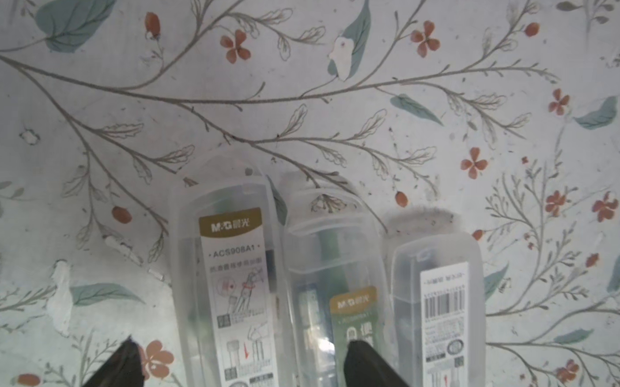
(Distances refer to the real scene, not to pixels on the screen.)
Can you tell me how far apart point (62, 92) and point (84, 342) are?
0.319ft

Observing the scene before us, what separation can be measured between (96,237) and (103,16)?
8.1 cm

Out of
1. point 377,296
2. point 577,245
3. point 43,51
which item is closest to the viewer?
point 43,51

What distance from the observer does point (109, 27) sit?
0.328 feet

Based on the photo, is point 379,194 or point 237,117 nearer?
point 237,117

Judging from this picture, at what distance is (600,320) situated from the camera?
215 mm

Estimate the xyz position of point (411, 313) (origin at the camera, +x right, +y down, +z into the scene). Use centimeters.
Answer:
(4.4, 5.1, 14.6)

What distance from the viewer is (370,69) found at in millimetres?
139

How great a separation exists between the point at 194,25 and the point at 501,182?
16.5 centimetres

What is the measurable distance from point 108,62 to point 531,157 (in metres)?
0.204

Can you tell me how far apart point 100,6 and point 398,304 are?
169 millimetres

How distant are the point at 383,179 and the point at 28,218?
0.153 meters

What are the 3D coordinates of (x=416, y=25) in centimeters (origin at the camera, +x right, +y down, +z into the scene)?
(4.6, -7.1, 14.4)

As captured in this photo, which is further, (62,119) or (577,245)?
(577,245)

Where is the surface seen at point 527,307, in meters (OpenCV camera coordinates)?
(0.118, 0.059, 0.194)

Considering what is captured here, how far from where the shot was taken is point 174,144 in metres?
0.115

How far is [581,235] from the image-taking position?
0.649 ft

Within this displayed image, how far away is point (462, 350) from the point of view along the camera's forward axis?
15.8 centimetres

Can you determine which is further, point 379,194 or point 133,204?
point 379,194

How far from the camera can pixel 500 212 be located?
17.7 cm

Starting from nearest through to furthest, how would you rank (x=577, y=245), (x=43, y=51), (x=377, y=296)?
(x=43, y=51)
(x=377, y=296)
(x=577, y=245)

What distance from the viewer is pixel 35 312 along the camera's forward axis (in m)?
0.103

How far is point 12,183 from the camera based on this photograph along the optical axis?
9.5 cm
